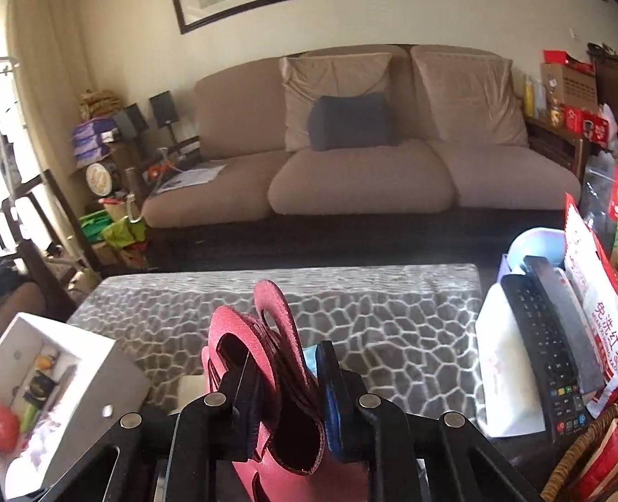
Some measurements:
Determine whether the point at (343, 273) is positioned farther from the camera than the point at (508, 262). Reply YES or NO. YES
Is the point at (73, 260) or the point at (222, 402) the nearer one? the point at (222, 402)
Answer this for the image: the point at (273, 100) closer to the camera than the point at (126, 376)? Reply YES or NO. NO
